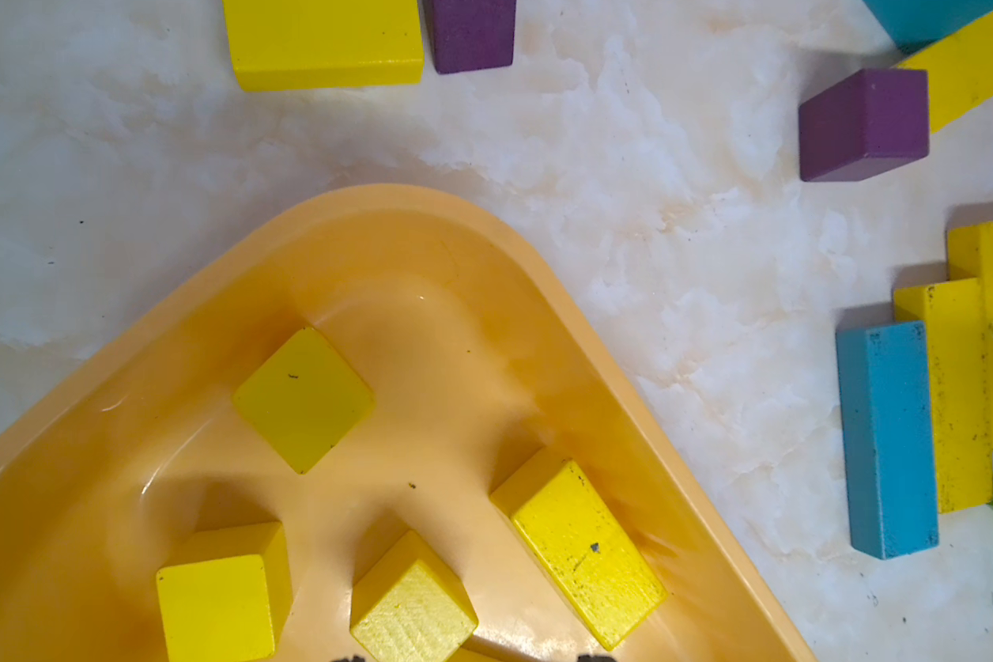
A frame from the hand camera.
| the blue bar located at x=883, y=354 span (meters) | 0.089 |
